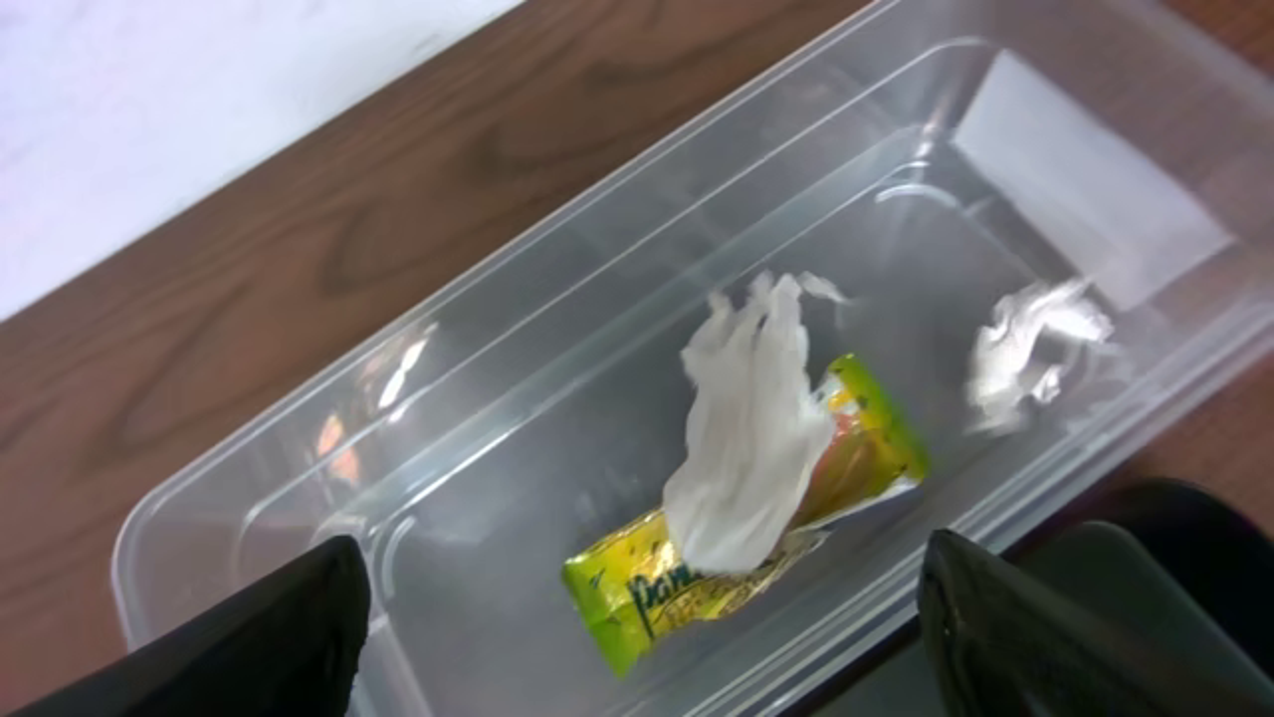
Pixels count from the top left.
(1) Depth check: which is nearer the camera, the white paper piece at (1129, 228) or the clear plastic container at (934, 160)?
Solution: For the white paper piece at (1129, 228) versus the clear plastic container at (934, 160), closer to the camera is the white paper piece.
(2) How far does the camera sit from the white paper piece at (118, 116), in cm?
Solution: Seen from the camera, the white paper piece at (118, 116) lies at a depth of 30 cm.
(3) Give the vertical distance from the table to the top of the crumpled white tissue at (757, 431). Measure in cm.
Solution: Measured up from the table, the highest point of the crumpled white tissue at (757, 431) is at 6 cm.
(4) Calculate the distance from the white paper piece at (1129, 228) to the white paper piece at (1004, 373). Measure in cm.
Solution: distance from the white paper piece at (1129, 228) to the white paper piece at (1004, 373) is roughly 6 cm
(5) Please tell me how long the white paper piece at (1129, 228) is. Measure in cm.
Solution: Judging from the image, the white paper piece at (1129, 228) is about 9 cm long.
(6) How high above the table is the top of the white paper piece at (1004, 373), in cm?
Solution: Measured up from the table, the highest point of the white paper piece at (1004, 373) is at 3 cm.
